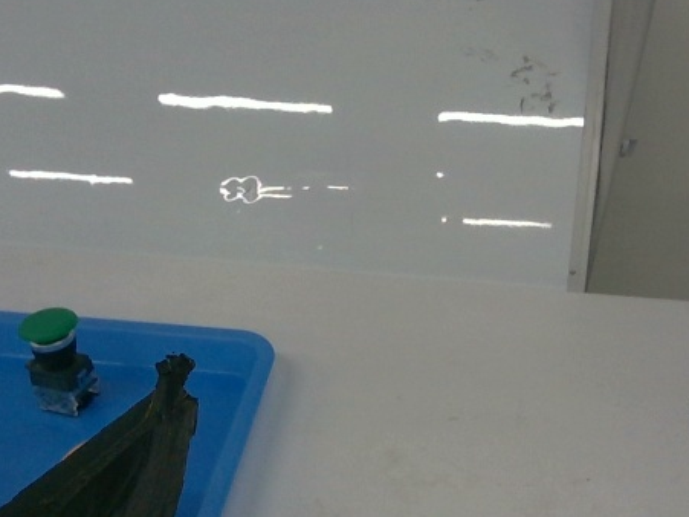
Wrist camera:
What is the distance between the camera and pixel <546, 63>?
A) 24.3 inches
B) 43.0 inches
A) 24.3 inches
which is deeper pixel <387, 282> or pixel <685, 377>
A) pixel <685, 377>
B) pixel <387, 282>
B) pixel <387, 282>
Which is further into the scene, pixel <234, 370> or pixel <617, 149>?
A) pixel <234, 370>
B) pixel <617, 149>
B) pixel <617, 149>
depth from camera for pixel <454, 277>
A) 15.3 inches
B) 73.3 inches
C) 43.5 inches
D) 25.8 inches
D) 25.8 inches
